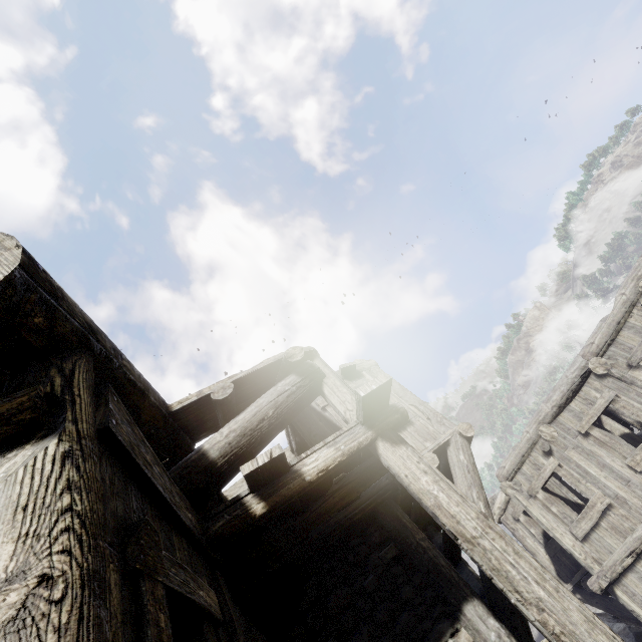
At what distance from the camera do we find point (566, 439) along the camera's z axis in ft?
28.6

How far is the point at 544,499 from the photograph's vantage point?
352 inches

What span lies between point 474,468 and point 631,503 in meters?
5.10

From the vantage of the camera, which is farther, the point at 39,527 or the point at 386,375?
the point at 386,375

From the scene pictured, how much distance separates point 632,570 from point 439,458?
5576mm

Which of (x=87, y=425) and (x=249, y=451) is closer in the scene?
(x=87, y=425)

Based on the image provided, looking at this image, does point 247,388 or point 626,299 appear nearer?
point 247,388

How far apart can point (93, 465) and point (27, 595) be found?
606 millimetres

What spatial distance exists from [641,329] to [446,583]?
7.56m

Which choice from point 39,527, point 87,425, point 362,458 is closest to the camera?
point 39,527

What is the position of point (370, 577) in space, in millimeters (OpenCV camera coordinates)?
(717, 3699, 4633)

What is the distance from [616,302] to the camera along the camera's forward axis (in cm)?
805

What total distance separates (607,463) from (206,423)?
379 inches

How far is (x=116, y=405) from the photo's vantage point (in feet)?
7.05

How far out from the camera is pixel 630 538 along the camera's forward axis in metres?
7.51

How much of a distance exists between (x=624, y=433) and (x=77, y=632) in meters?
15.2

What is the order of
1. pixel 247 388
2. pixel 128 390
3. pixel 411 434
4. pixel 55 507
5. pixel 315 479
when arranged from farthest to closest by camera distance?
1. pixel 411 434
2. pixel 247 388
3. pixel 315 479
4. pixel 128 390
5. pixel 55 507

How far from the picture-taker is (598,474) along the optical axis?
26.7 ft

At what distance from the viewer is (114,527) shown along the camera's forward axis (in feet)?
5.16

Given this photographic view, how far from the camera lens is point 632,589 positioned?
7.45 meters

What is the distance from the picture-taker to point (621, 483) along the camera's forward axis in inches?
306

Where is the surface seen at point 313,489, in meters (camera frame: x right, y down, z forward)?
(-0.10, 2.28, 4.36)

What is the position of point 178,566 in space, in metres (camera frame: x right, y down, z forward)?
(-0.90, 1.54, 2.02)
